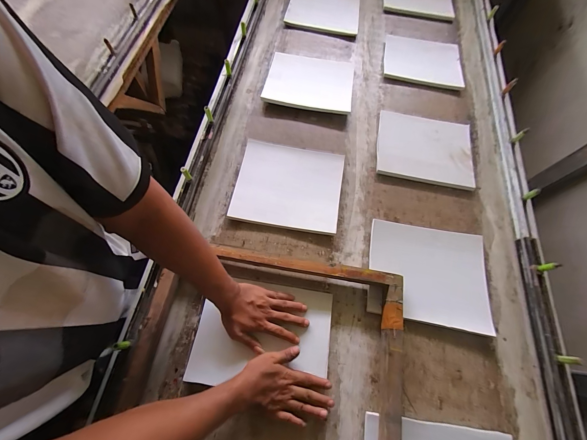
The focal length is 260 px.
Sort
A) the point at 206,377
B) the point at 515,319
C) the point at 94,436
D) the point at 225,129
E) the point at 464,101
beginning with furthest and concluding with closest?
the point at 464,101 → the point at 225,129 → the point at 515,319 → the point at 206,377 → the point at 94,436

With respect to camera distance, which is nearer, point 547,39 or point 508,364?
point 508,364

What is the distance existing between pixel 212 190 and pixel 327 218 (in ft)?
0.985

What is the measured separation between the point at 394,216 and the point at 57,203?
2.084 feet

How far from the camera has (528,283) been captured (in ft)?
1.924

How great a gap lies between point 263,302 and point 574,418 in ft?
1.985

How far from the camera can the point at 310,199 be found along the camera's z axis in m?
0.657

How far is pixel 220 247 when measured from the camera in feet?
1.831

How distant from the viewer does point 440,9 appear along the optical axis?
920 mm

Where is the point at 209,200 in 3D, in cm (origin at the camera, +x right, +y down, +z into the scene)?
(-21.2, -4.9, 65.2)

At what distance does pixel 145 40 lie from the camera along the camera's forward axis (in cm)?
86.5

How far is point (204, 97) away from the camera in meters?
1.333

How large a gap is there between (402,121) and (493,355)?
0.623 m

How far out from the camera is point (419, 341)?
1.814ft

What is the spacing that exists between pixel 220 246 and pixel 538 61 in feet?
4.867

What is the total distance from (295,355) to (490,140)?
79.6 cm

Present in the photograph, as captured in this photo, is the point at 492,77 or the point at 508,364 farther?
the point at 492,77

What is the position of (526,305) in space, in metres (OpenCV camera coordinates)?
(0.524, 0.191, 0.581)

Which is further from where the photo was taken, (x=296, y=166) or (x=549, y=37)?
(x=549, y=37)

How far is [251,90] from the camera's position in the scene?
0.780m

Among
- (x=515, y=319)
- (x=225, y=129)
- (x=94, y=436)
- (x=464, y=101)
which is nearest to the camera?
(x=94, y=436)

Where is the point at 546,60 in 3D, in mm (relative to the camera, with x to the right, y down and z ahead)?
(1010, -638, 1034)

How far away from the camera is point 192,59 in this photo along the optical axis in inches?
53.33
